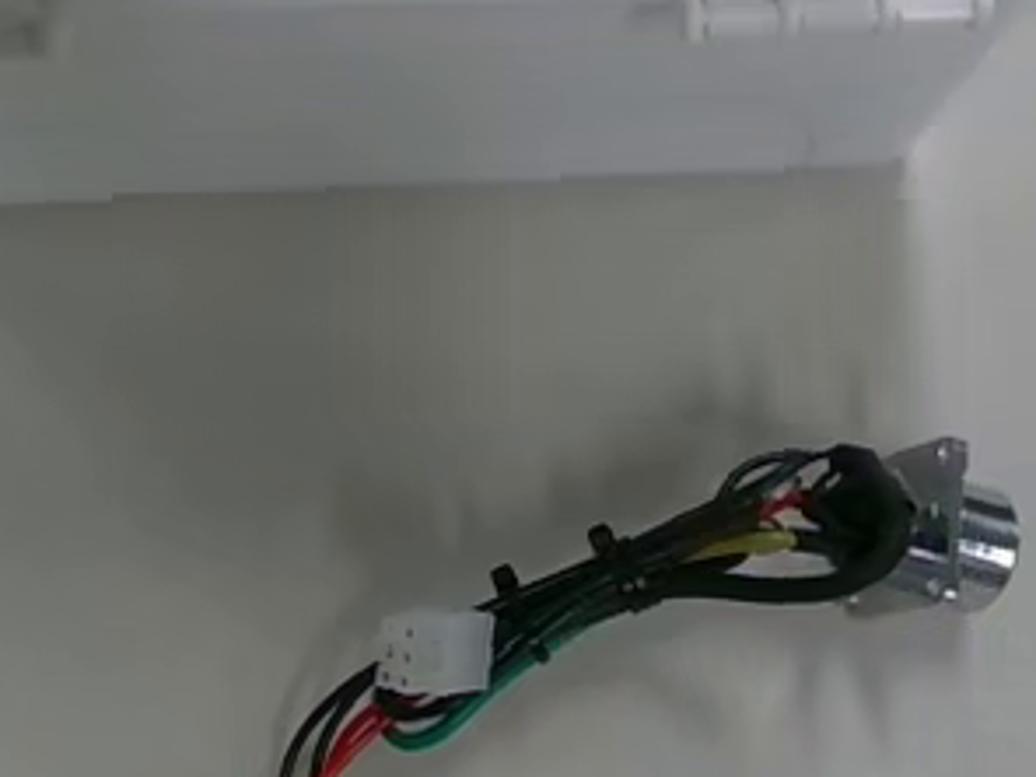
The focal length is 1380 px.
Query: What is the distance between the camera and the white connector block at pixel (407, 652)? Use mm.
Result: 240
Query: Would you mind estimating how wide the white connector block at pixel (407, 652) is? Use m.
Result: 0.015
